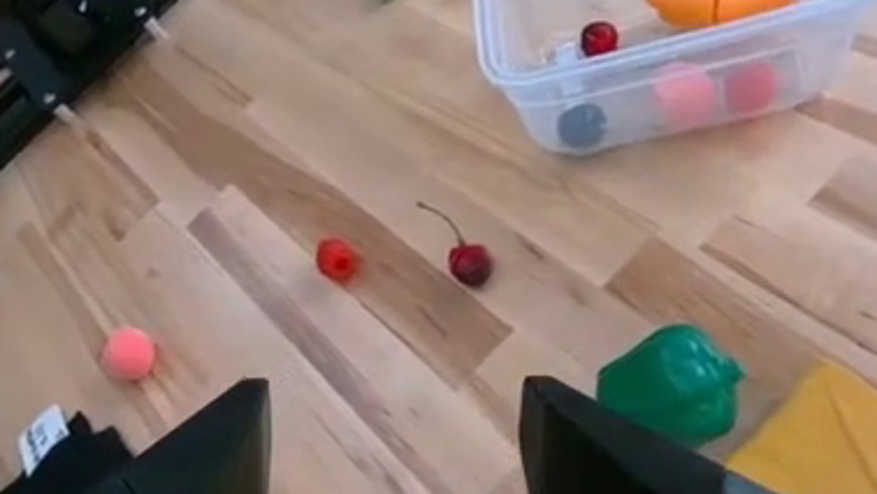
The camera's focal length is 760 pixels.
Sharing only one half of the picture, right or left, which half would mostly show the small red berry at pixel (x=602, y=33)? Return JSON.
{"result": "right"}
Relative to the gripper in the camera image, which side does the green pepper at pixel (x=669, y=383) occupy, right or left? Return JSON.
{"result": "right"}
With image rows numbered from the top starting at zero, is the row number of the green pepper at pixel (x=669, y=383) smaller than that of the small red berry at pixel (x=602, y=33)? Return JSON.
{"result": "no"}
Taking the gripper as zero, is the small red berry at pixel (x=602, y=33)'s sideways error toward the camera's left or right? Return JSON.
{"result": "right"}
